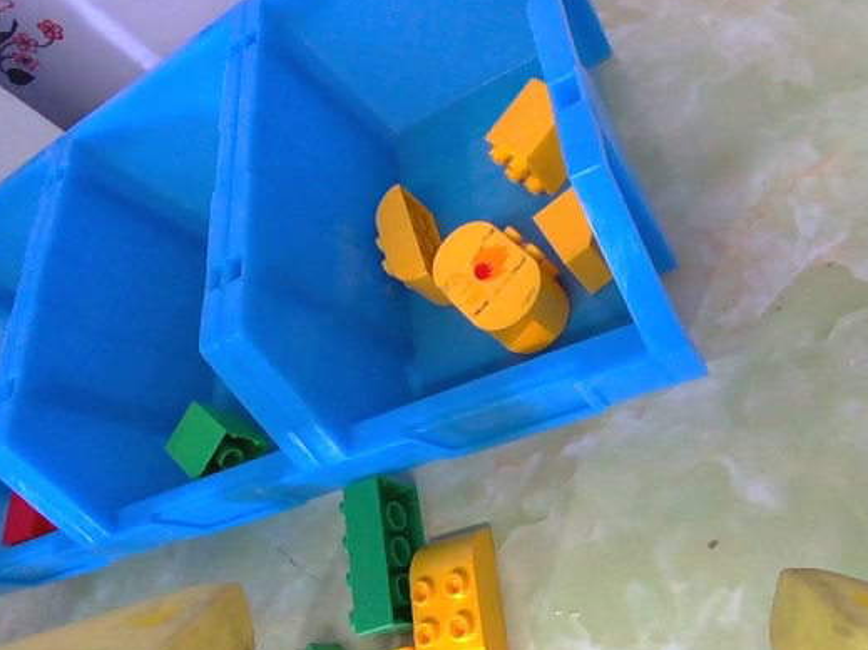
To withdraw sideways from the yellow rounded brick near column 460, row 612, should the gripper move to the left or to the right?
right

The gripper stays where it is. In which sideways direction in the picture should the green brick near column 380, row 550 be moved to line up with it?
right

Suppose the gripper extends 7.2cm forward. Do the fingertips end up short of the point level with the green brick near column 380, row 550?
yes

